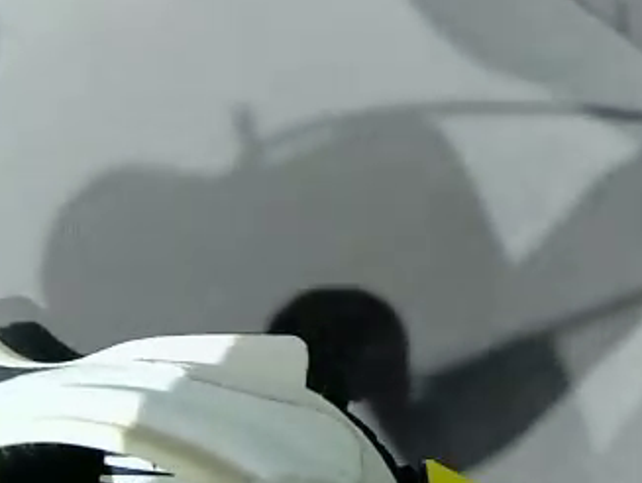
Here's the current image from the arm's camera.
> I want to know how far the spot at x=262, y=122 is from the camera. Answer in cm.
Maybe 20.8 centimetres.
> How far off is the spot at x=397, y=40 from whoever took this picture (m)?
0.220 metres from the camera.
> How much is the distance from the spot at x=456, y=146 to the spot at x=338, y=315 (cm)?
The distance is about 11.0 centimetres.
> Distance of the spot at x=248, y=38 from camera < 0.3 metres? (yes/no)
Yes
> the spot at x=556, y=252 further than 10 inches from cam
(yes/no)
No
